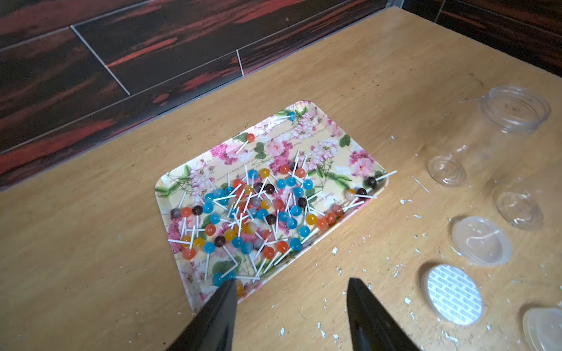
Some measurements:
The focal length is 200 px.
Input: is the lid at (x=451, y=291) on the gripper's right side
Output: Yep
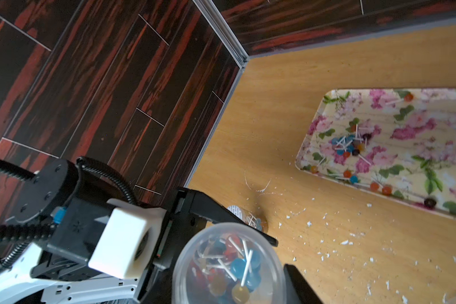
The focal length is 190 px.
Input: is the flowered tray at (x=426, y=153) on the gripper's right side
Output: Yep
